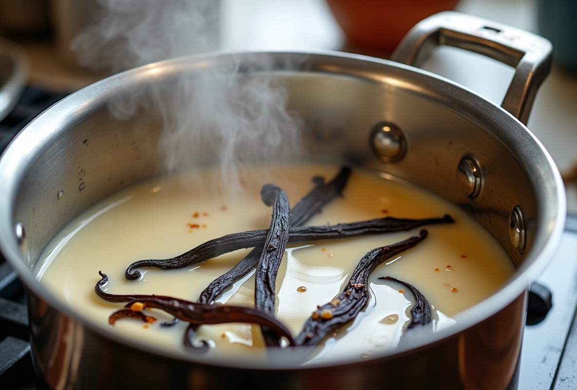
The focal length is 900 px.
- the pot handle @ (485, 44) / the metal rivet on pot @ (517, 228) distance: 92 mm
- viewer distance to the vanilla bean pod @ (293, 236): 414 mm
- spatial distance the vanilla bean pod @ (293, 236) to the surface at (75, 2): 251 mm
- camera range to the pot handle @ (485, 44): 425 mm
- greater camera distance (the surface at (210, 88), the metal rivet on pot @ (517, 228)): the surface at (210, 88)
- the surface at (450, 19) depth from viewpoint: 444 mm
